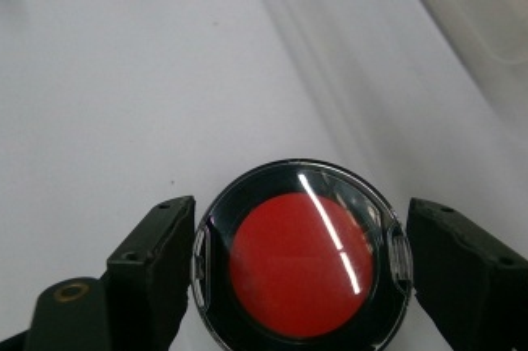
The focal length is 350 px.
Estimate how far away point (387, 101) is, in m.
0.138
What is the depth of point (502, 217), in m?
0.125
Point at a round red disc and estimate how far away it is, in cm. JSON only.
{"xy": [300, 253], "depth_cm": 8.4}
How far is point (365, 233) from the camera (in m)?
0.085
